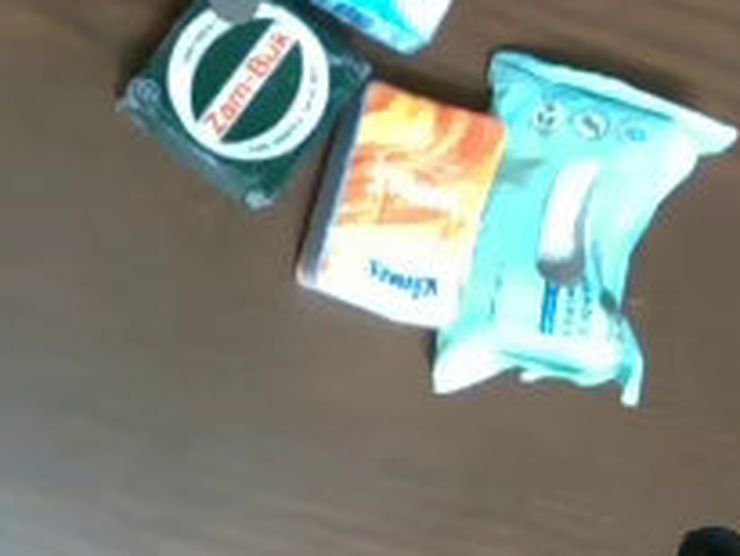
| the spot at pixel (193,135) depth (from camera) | 396 mm. |
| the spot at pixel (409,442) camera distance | 445 mm. |
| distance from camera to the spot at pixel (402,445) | 444 mm. |
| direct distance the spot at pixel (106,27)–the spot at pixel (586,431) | 230 mm. |
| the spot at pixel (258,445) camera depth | 427 mm. |
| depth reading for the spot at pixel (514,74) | 438 mm. |
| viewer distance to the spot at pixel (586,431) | 466 mm. |
